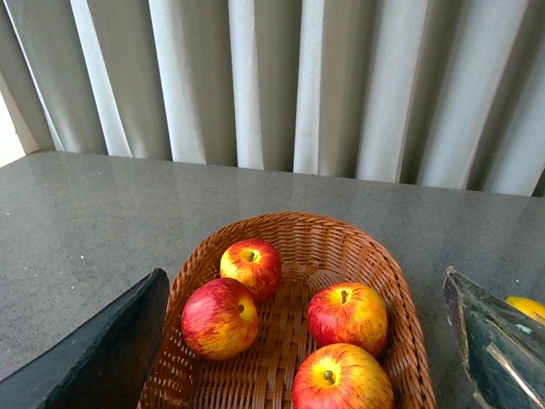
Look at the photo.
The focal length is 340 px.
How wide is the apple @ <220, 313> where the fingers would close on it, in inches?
2.8 in
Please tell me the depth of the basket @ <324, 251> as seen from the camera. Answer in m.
0.442 m
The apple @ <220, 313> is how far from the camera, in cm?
29.1 cm
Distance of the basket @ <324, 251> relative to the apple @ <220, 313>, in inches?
7.5 in
